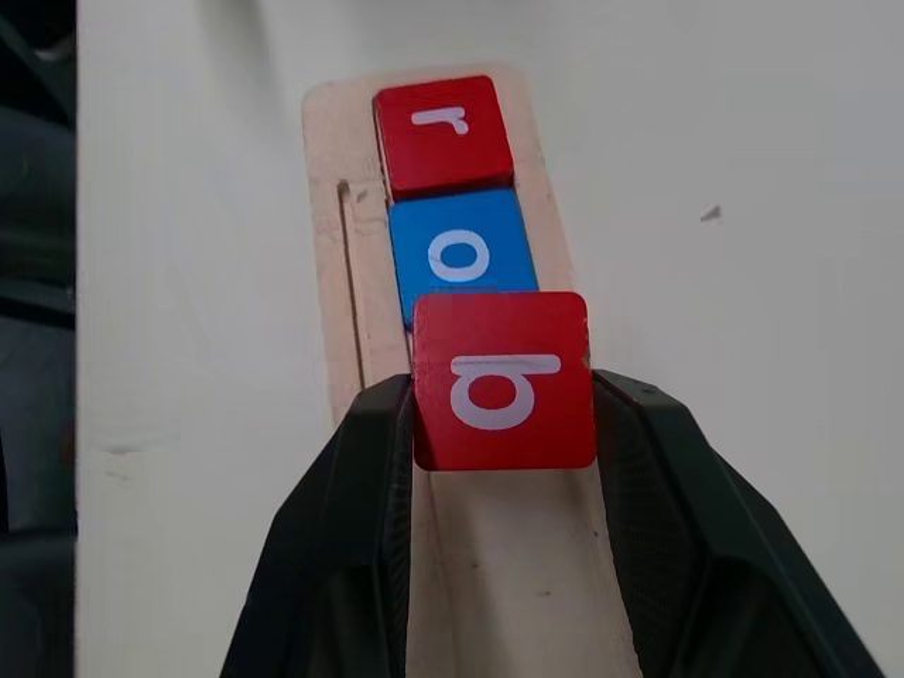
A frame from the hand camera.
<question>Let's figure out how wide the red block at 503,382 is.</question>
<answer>Just about 3 cm.</answer>
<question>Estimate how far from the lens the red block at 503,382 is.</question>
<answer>Maybe 10 cm.</answer>
